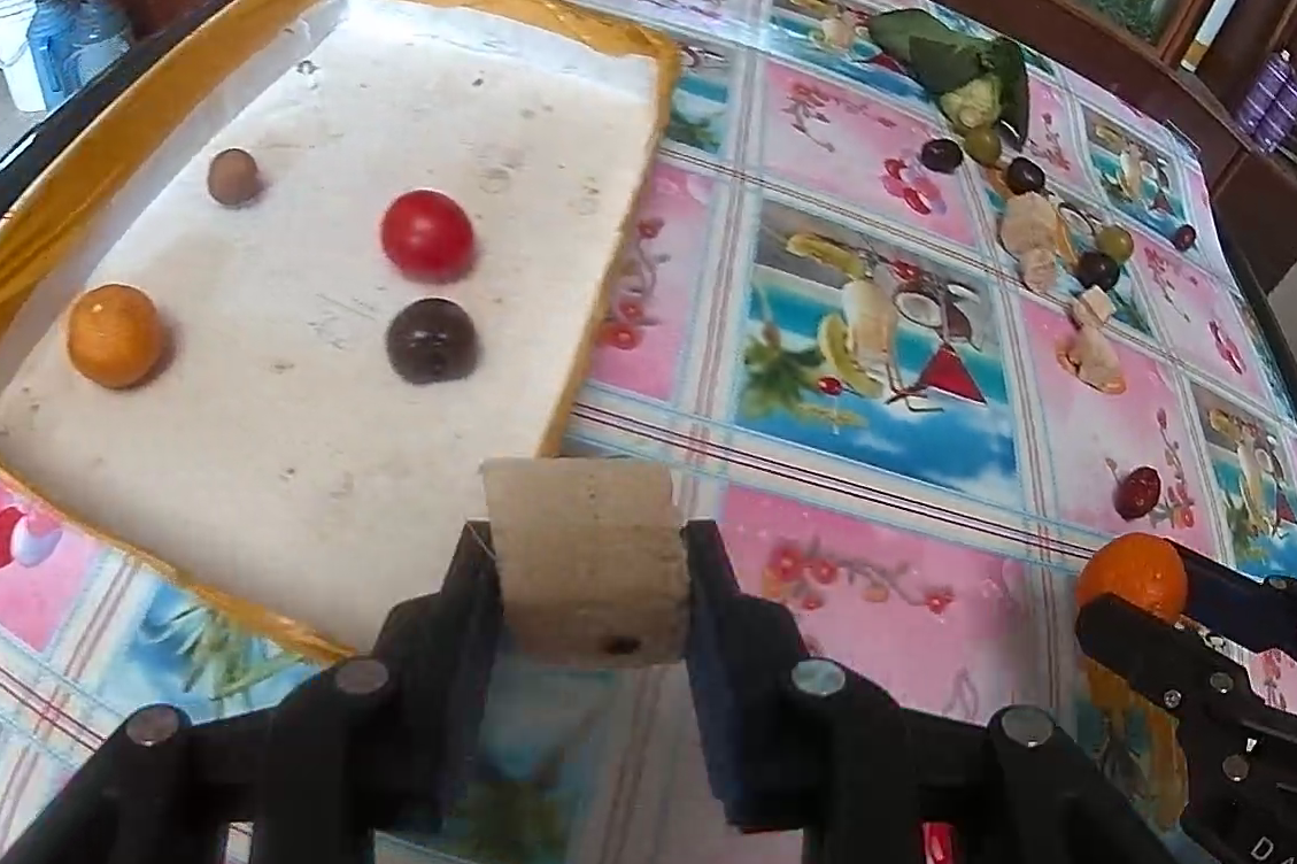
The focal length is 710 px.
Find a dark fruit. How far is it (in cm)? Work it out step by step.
Position in the image: (431, 339)
Edge pixels: (385, 348), (477, 333)
Size in pixels = sqrt((477 - 385)^2 + (348 - 333)^2) = 93 px
Actual size: about 2.8 cm
Distance = focal length * actual size / size in pixels = 710 * 2.8 / 93 = 21.4 cm
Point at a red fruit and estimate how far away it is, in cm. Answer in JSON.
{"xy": [427, 236], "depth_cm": 22.5}
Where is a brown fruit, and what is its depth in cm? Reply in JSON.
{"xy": [236, 176], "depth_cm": 23.3}
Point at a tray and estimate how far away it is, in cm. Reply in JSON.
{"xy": [23, 247], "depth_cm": 17.4}
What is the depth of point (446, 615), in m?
0.09
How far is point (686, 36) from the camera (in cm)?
40.0
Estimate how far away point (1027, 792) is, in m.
0.05
